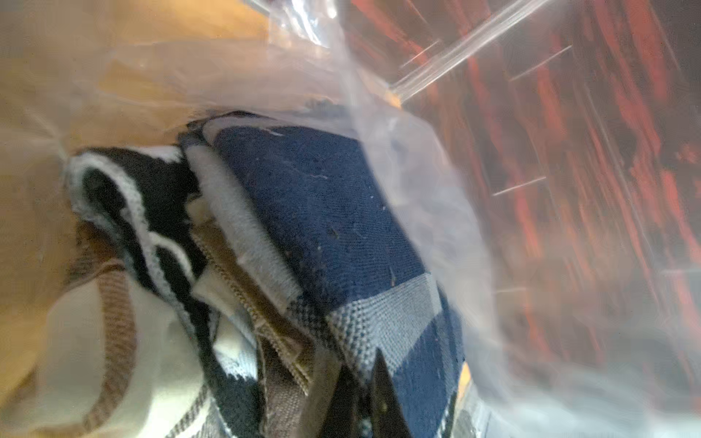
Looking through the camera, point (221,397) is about 12.0 cm away.
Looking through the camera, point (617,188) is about 49.0 cm away.
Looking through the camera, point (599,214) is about 50.9 cm away.
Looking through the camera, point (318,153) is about 14.6 cm away.
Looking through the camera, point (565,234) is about 54.6 cm away.
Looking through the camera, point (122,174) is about 11.0 cm away.
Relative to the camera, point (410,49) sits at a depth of 59.3 cm.
